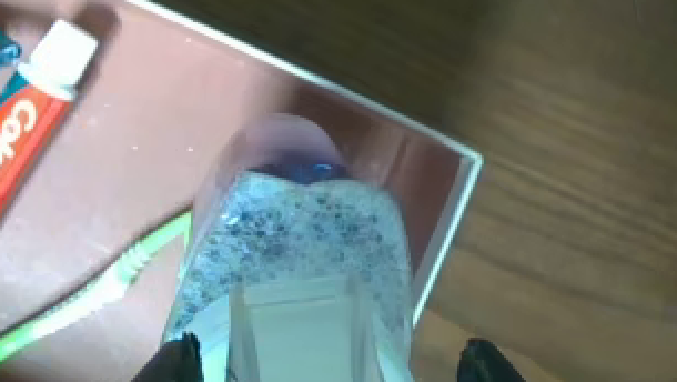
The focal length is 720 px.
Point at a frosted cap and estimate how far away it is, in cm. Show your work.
Location: (61, 56)
Edge pixels: (47, 79), (80, 29)
Size in pixels = √((80 - 47)² + (79 - 29)²) = 60 px
True size ≈ 2.1 cm
Depth = focal length × true size / size in pixels = 720 × 2.1 / 60 = 25.2 cm
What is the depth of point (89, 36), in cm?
25.2
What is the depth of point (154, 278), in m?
0.274
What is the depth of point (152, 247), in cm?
27.2
